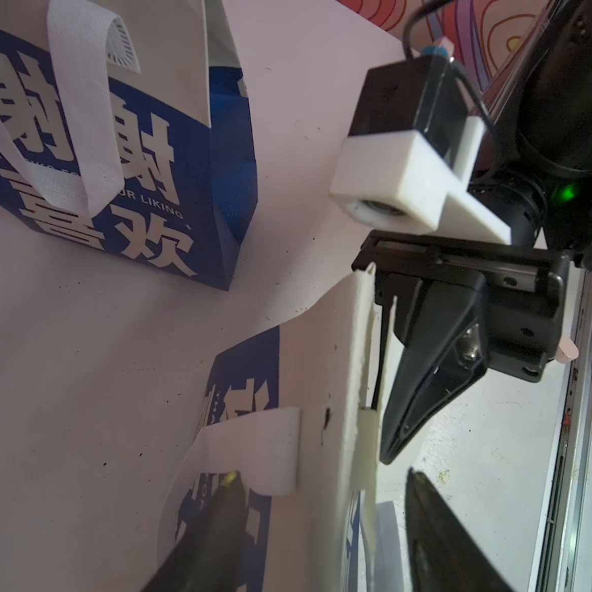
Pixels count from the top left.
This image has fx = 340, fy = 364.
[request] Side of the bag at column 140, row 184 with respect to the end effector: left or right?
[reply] Left.
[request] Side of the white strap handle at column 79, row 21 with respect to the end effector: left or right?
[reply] Left.
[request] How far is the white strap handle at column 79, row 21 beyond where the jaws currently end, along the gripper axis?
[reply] 0.119 meters more.
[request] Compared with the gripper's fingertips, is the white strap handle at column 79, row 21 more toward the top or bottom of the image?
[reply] The white strap handle at column 79, row 21 is closer to the top edge than the gripper's fingertips.
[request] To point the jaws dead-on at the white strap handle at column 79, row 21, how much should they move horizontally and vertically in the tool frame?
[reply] Go 0.105 meters left and 0.122 meters up.
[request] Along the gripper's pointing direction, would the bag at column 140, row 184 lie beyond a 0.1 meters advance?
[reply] Yes
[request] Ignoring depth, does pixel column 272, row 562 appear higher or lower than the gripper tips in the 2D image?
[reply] Pixel column 272, row 562 is lower in the 2D image.
